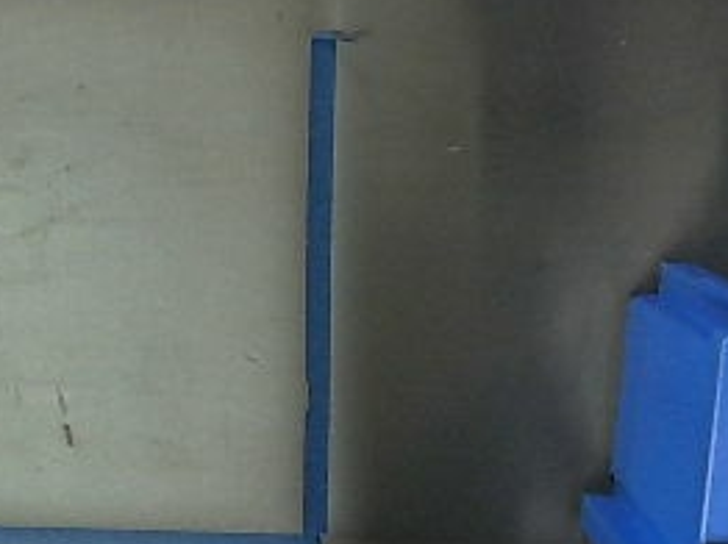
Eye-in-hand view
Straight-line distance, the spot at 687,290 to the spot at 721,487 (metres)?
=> approx 0.104 metres
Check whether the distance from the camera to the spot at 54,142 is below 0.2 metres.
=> No.
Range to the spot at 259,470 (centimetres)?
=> The spot at 259,470 sits about 53.0 centimetres away.
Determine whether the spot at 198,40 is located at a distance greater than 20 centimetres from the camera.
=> Yes.
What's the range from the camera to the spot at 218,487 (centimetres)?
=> 53.0 centimetres.
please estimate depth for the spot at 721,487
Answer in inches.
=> 15.8 inches from the camera.
